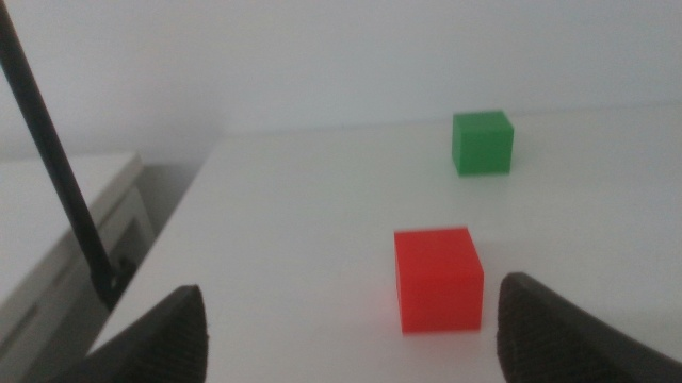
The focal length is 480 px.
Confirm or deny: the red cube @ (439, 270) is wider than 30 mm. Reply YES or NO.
YES

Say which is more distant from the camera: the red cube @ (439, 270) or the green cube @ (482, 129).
the green cube

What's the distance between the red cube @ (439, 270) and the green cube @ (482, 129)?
roughly 8.9 in

